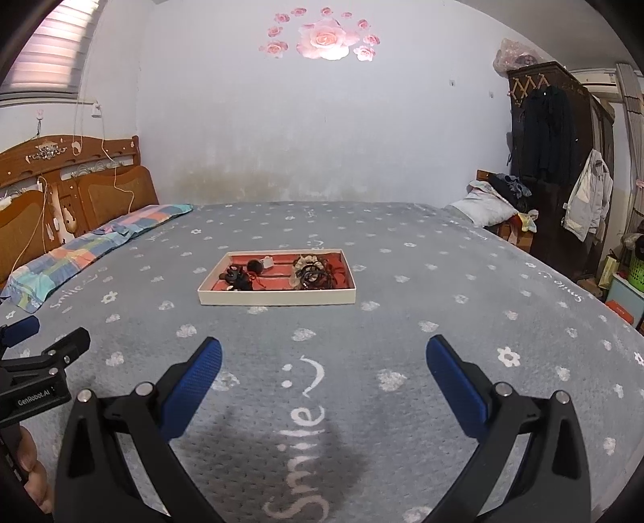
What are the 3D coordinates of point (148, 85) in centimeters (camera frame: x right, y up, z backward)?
(-137.7, 141.7, -119.9)

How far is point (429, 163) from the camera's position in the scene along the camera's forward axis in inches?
63.15

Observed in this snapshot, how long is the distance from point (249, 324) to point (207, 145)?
157.4 centimetres

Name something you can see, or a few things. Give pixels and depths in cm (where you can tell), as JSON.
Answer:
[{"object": "white pillow", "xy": [486, 206], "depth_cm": 137.1}, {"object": "dark wardrobe", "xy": [551, 218]}, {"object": "shallow cream tray", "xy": [277, 299], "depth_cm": 48.0}]

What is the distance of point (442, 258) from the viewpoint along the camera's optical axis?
2.401 ft

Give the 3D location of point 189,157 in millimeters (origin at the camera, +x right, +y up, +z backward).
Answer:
(-965, 777, -1497)

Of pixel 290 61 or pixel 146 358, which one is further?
pixel 290 61

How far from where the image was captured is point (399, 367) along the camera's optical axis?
32.1 centimetres

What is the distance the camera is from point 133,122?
126.7 centimetres

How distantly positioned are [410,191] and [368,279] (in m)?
1.34

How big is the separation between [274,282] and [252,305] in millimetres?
109

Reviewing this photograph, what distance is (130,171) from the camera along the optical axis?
1260 mm

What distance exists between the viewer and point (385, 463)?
7.36 inches

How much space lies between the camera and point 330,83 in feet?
4.48

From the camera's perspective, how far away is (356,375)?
12.28 inches

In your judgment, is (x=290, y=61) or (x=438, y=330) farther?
(x=290, y=61)

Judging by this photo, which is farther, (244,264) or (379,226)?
(379,226)

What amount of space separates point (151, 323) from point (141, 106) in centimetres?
195.5
